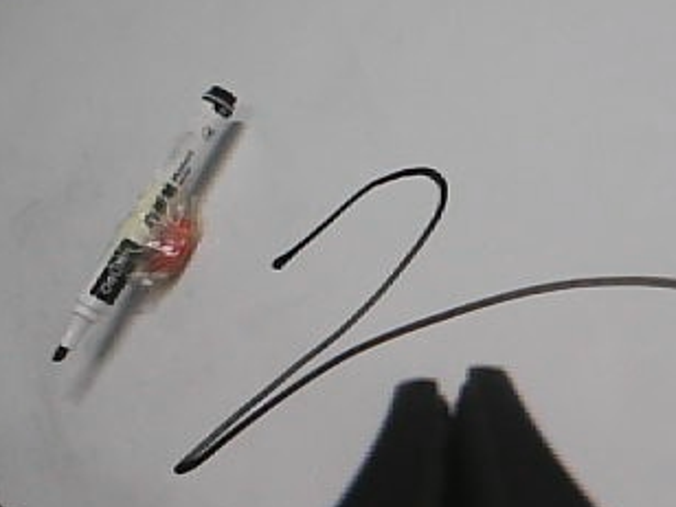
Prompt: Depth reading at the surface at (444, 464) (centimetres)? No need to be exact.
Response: 9 centimetres

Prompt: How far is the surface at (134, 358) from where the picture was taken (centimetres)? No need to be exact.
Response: 48 centimetres

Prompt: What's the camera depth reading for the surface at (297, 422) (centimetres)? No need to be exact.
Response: 40 centimetres

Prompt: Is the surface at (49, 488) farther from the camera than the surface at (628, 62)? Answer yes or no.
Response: Yes

